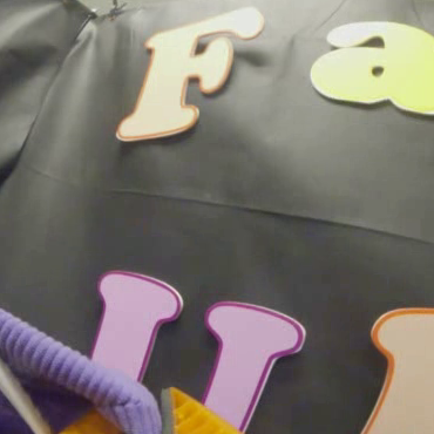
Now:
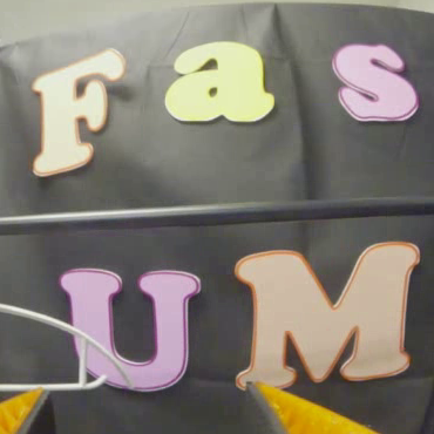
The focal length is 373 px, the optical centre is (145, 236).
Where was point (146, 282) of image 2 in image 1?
[219, 315]
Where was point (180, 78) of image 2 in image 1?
[333, 50]
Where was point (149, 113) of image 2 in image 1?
[285, 83]
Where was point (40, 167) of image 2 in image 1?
[126, 129]
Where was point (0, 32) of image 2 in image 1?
out of view
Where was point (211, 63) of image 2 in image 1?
[376, 42]
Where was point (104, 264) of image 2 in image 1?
[169, 275]
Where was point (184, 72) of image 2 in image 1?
[340, 45]
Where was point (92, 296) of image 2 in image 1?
[134, 315]
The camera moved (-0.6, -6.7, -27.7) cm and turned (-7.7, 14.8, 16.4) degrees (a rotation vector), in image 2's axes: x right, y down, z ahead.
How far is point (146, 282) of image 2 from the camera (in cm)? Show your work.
Same point in image 1: (219, 315)
Lens distortion: too large to triangulate
Depth ≈ 72.4 cm
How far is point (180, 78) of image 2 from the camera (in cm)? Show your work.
Same point in image 1: (333, 50)
Lens distortion: too large to triangulate
Depth ≈ 75.6 cm
